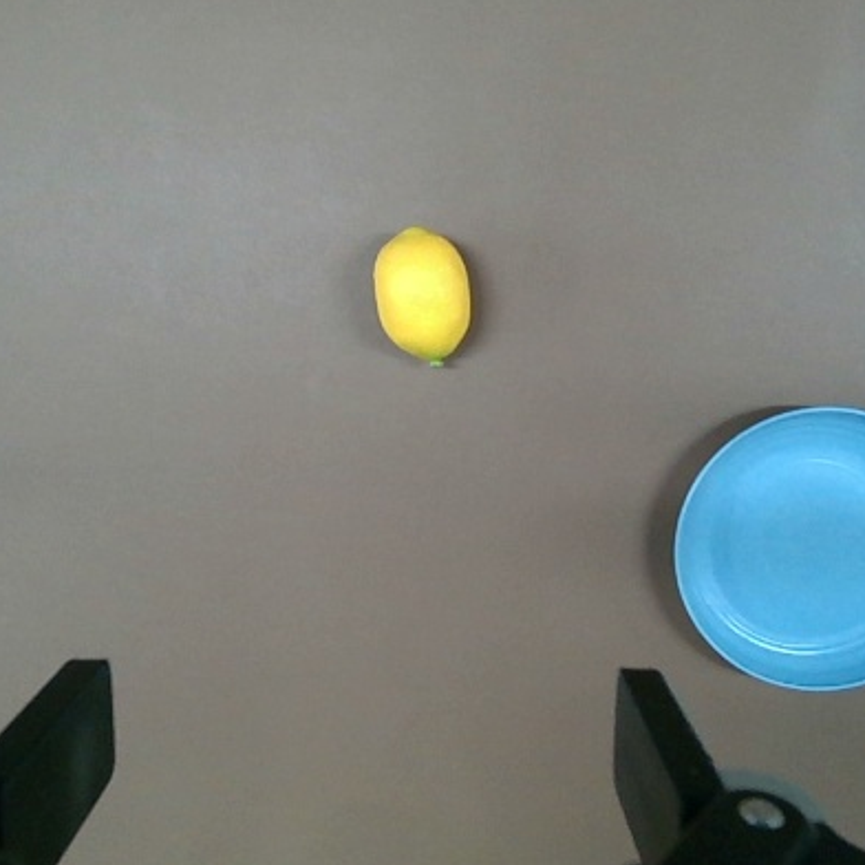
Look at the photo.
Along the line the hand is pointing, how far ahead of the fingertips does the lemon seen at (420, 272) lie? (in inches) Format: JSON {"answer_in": 15.7}
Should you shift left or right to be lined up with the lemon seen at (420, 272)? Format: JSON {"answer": "right"}
